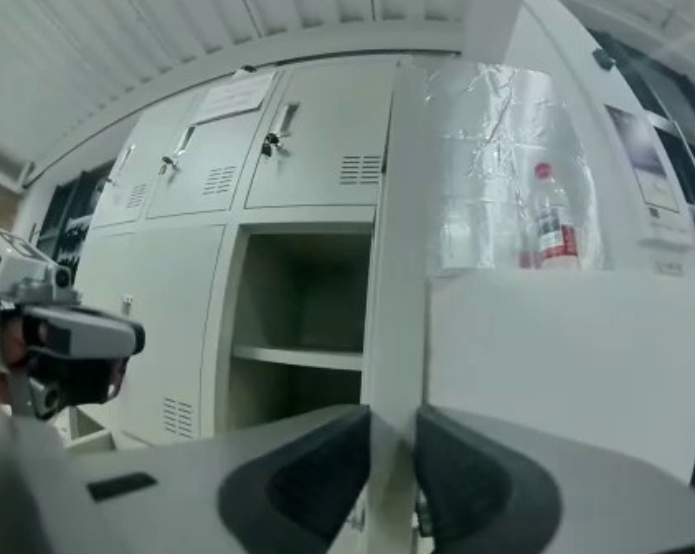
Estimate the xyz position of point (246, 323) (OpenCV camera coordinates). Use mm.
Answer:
(-185, 84, 446)

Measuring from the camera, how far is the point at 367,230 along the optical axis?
39.7cm

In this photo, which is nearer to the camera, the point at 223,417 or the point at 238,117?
the point at 223,417

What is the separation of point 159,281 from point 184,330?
12.7 cm

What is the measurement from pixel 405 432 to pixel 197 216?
52.9cm

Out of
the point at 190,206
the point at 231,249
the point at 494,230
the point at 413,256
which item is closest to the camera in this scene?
the point at 413,256

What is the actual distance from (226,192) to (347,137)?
0.829 feet

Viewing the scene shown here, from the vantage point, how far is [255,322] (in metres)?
0.465

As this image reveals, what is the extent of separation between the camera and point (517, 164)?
415 mm

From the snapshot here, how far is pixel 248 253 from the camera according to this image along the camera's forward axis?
45.0 centimetres

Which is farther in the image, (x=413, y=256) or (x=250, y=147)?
(x=250, y=147)

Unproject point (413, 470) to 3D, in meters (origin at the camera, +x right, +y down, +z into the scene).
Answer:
(0.028, 0.091, 0.095)

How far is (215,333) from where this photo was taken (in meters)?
0.391

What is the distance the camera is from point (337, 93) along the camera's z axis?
48.4 cm

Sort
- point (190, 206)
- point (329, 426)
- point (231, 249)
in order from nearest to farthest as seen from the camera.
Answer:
point (329, 426)
point (231, 249)
point (190, 206)

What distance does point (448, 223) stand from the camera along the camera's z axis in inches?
14.89

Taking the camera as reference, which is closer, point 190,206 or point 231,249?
point 231,249

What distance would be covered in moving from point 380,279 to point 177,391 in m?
0.460

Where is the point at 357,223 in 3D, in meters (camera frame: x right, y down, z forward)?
(0.015, -0.085, 0.393)

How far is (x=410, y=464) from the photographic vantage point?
9.6 centimetres

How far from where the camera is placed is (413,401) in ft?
0.320

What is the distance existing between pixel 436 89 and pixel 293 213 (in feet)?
1.484

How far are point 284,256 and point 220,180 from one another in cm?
20.6
